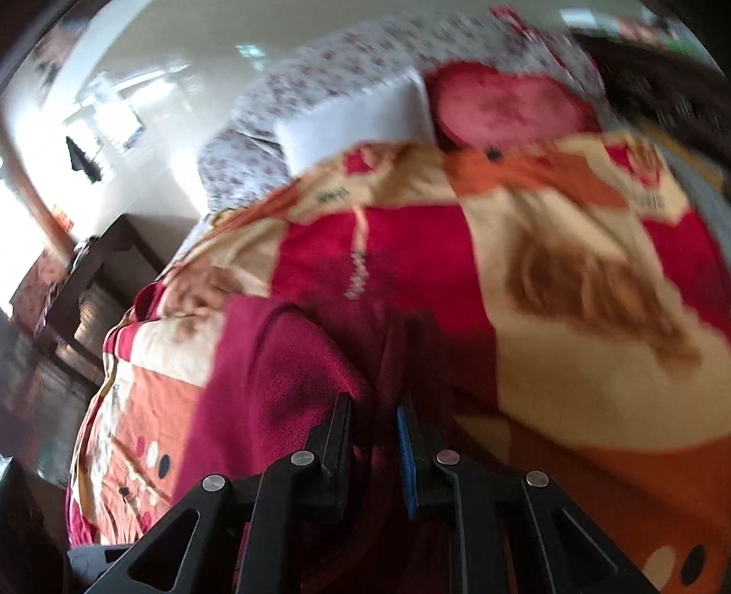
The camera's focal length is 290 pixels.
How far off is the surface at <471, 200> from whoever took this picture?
31.9 cm
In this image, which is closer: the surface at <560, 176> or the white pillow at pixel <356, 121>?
The surface at <560, 176>
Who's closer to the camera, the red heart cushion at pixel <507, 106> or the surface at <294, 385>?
The surface at <294, 385>
